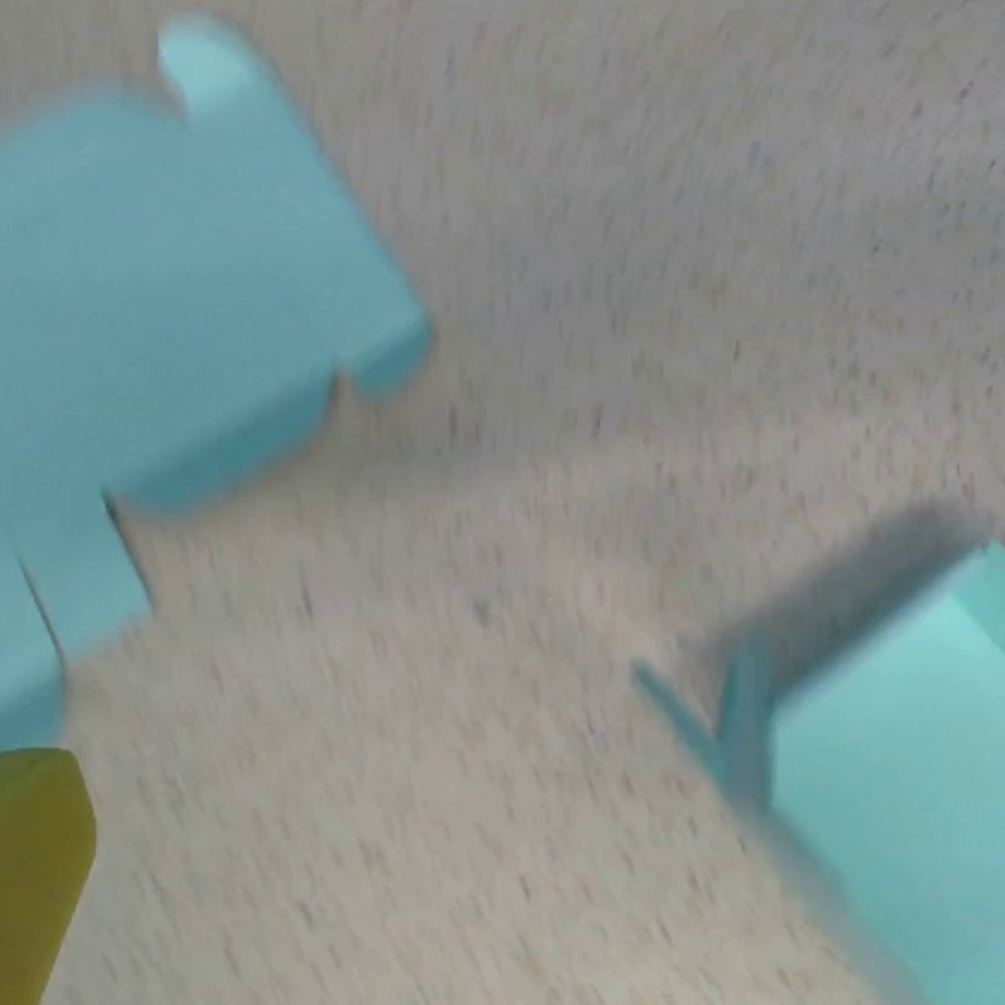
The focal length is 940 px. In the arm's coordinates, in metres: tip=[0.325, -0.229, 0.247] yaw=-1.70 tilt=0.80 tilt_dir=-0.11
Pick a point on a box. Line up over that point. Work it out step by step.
Box: at (984, 787)
Where the gripper would land: (565, 790)
Offset right in the image ≈ 0.140 m
Offset up in the image ≈ 0.002 m
Image right, in the arm's axes = (cos(yaw), sin(yaw)) = (cos(-1.70), sin(-1.70)) = (-0.129, -0.992)
Image up, in the arm's axes = (-sin(yaw), cos(yaw)) = (0.992, -0.129)
Move = offset right × image right + offset up × image up = 0.140 × (-0.129, -0.992) + 0.002 × (0.992, -0.129) = (-0.016, -0.139) m
New position = tip + move = (0.325, -0.229) + (-0.016, -0.139) = (0.309, -0.368) m
Distance to move = √((-0.016)² + (-0.139)²) = 0.140 m
Lined up before the move (within 0.02 m)? 0.140 ≥ 0.02, so no
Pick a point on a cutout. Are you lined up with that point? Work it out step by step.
Cutout: at (85, 344)
Where the gripper would land: (565, 790)
Offset right in the image ≈ -0.193 m
Offset up in the image ≈ 0.168 m
Image right, in the arm's axes = (cos(yaw), sin(yaw)) = (cos(-1.70), sin(-1.70)) = (-0.129, -0.992)
Image up, in the arm's axes = (-sin(yaw), cos(yaw)) = (0.992, -0.129)
Move = offset right × image right + offset up × image up = -0.193 × (-0.129, -0.992) + 0.168 × (0.992, -0.129) = (0.192, 0.170) m
New position = tip + move = (0.325, -0.229) + (0.192, 0.170) = (0.517, -0.059) m
Distance to move = √(0.192² + 0.170²) = 0.256 m
Lined up (within 0.02 m)? 0.256 ≥ 0.02, so no
